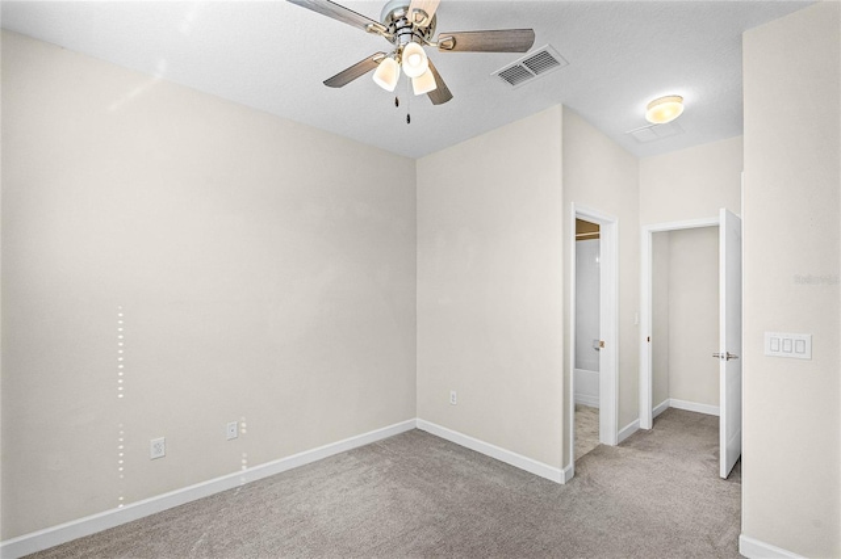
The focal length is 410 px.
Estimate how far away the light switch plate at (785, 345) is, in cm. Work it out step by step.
Edge pixels: (764, 344), (811, 347)
Actual span ≈ 23.5 cm
Span in the image = sqrt((811 - 764)^2 + (347 - 344)^2) = 47 px
Distance = focal length * actual span / span in the image = 410 * 23.5 / 47 = 205.0 cm
